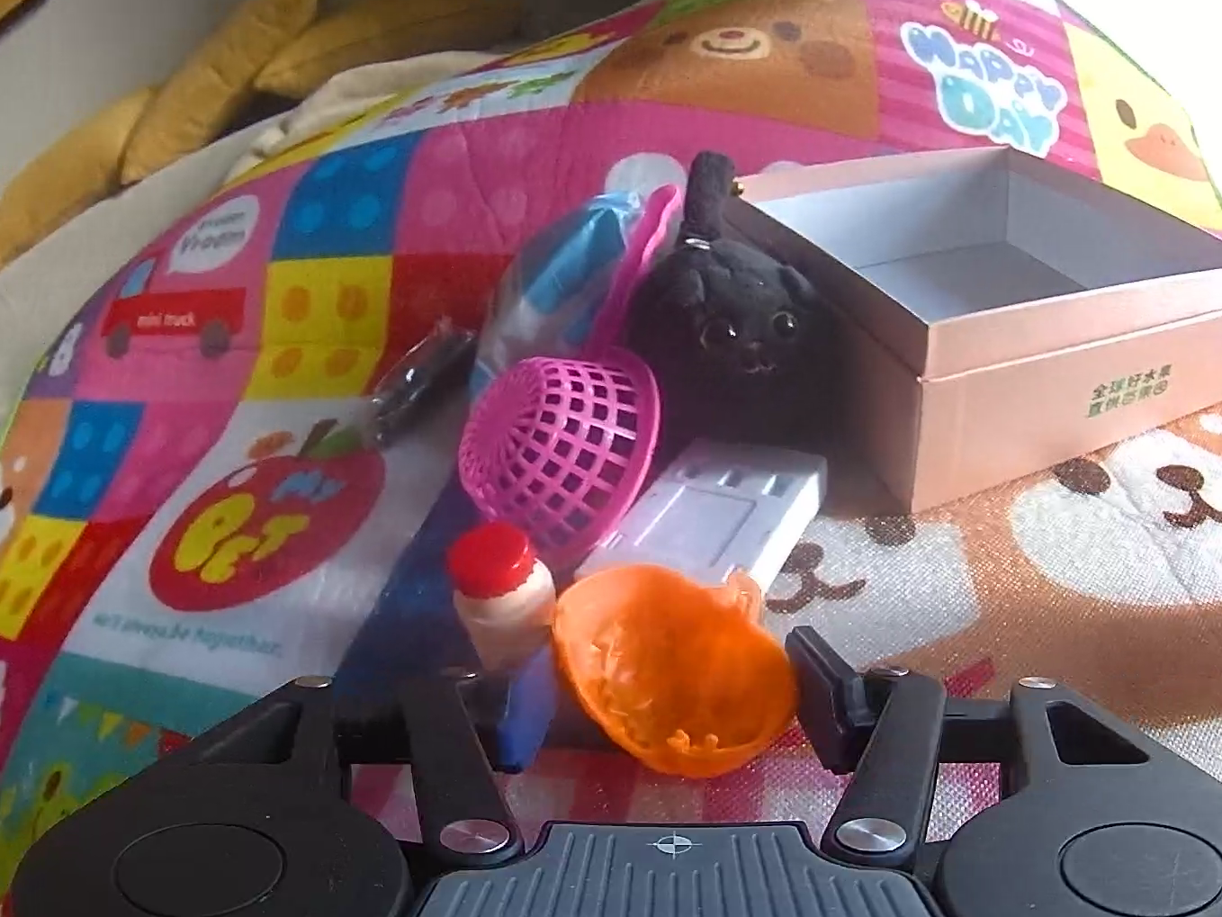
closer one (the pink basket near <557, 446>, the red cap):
the red cap
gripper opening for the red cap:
0.8 inches
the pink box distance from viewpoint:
6.9 inches
